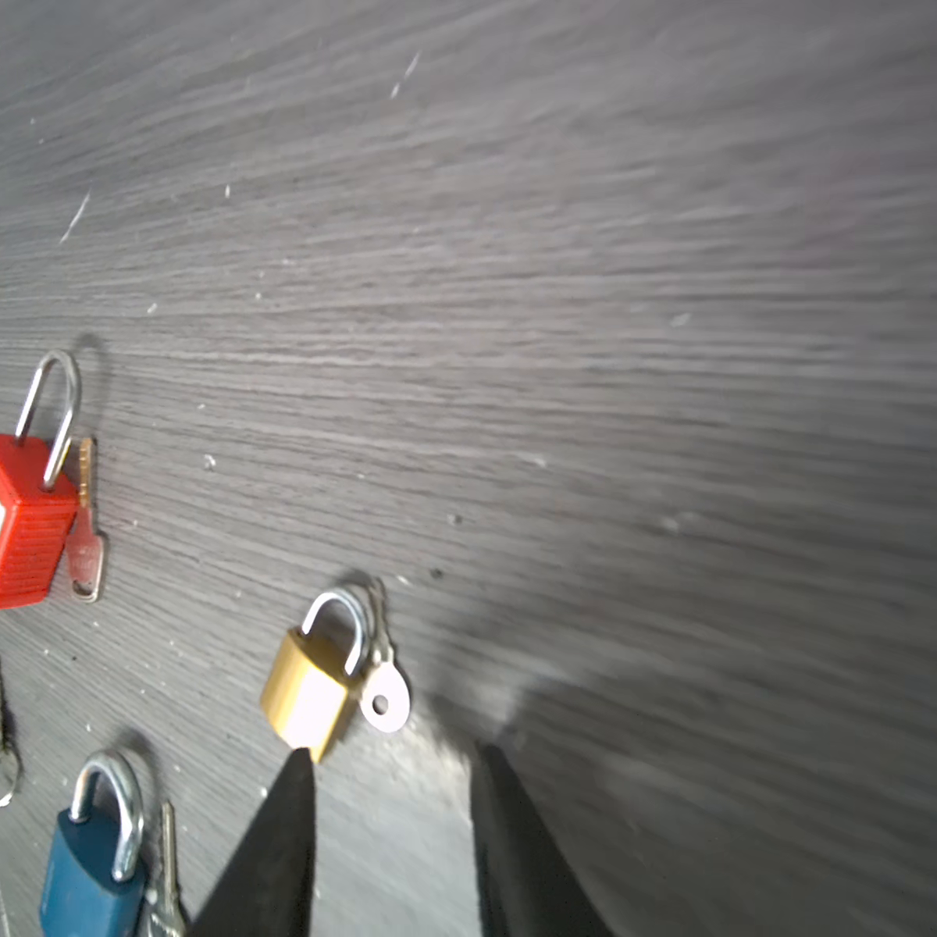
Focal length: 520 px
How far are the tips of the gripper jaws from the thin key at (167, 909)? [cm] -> approx. 11.1 centimetres
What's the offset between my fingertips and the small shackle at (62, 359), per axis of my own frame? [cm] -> left by 10.7 centimetres; up by 4.1 centimetres; forward by 11.0 centimetres
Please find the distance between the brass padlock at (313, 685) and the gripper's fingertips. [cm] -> approx. 2.8 centimetres
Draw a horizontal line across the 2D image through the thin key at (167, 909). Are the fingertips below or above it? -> above
